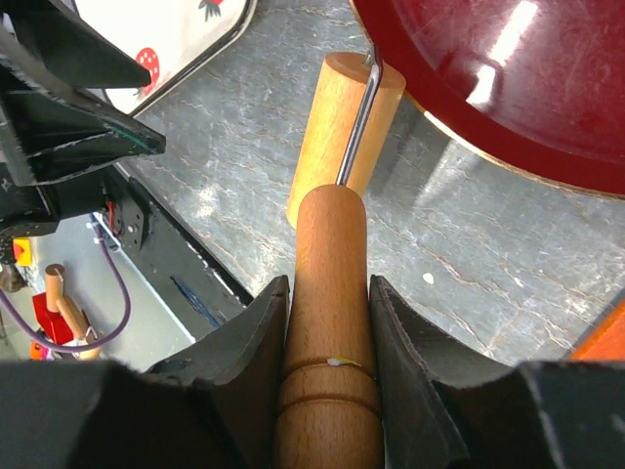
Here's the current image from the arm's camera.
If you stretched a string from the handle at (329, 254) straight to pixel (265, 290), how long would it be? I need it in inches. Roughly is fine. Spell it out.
one inch
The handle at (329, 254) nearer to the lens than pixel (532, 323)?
yes
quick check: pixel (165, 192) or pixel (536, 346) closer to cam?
pixel (536, 346)
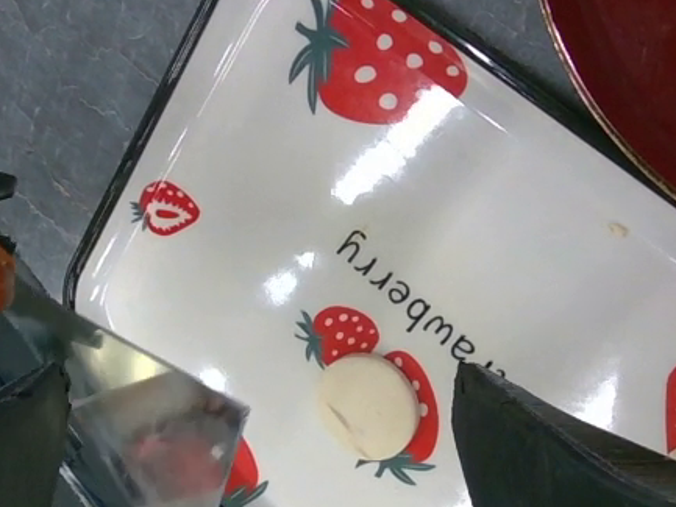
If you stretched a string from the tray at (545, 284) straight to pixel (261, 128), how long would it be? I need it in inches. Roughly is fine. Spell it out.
six inches
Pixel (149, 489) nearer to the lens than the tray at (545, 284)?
yes
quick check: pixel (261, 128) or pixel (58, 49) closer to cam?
pixel (261, 128)
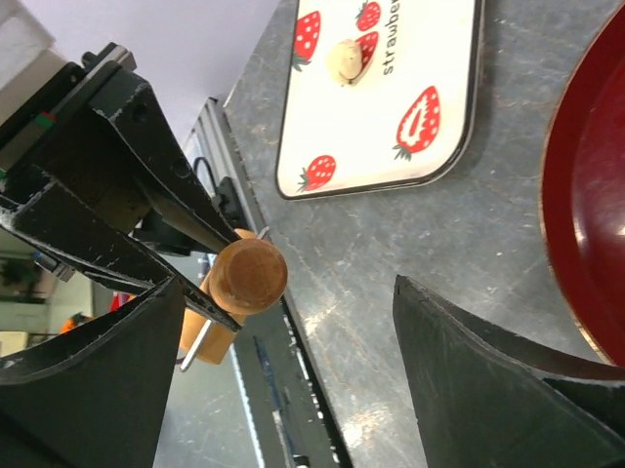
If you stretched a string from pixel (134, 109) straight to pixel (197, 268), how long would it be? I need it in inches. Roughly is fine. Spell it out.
twenty-two inches
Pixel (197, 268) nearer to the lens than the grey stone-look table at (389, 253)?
no
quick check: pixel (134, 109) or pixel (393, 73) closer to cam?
pixel (134, 109)
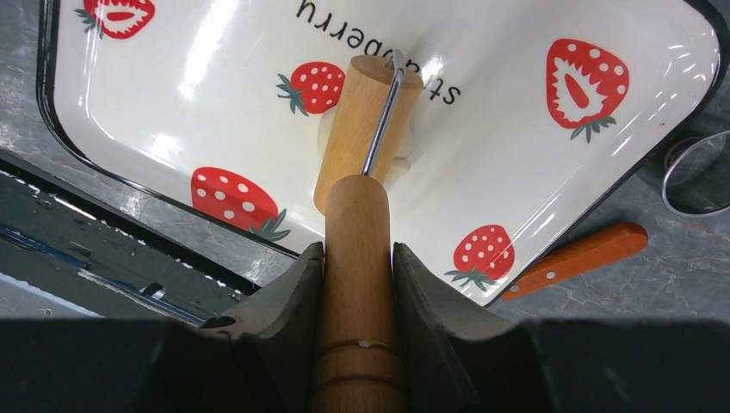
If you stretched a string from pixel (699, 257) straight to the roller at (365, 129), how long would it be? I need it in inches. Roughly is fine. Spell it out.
twelve inches
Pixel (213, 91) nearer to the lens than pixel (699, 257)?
yes
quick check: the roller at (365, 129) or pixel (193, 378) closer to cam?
pixel (193, 378)
